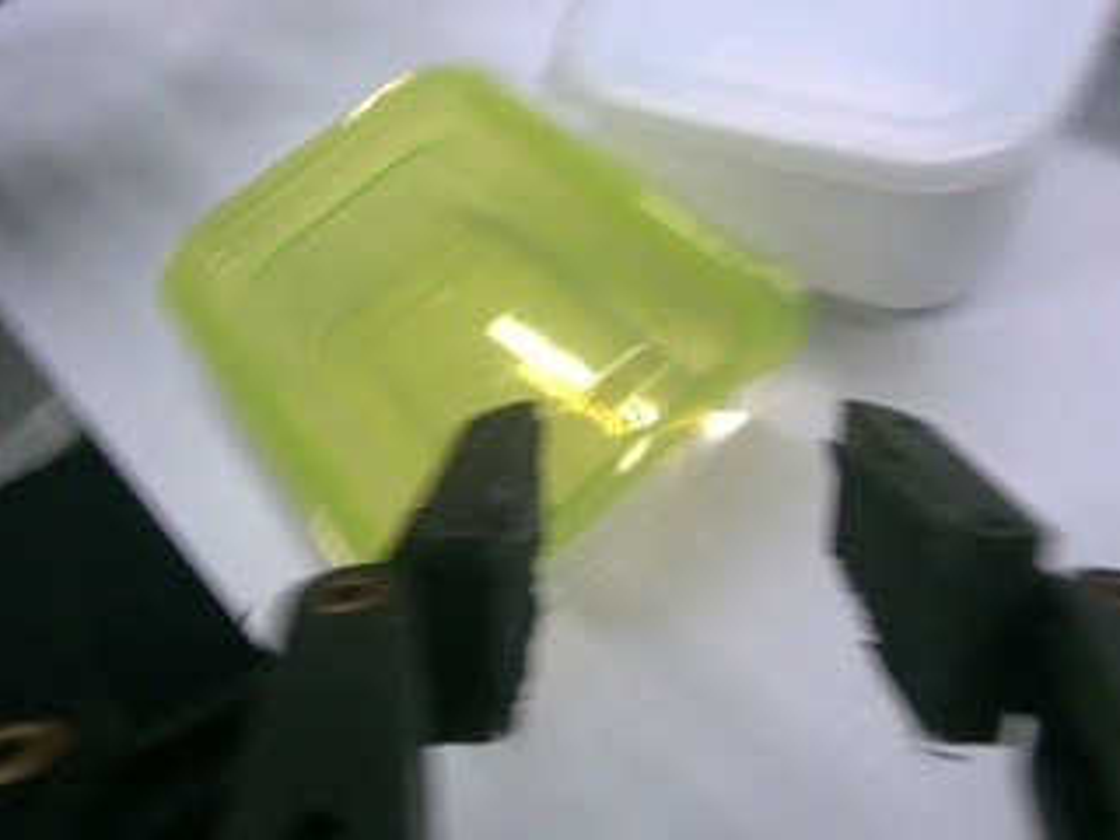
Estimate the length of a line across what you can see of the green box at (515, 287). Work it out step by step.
True span ~ 11.3 cm
Edges: (269, 460), (651, 193)
Span in pixels = sqrt((651 - 269)**2 + (460 - 193)**2) = 466 px
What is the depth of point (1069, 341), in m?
0.202
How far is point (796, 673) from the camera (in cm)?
17.8
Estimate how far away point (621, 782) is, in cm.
17.5
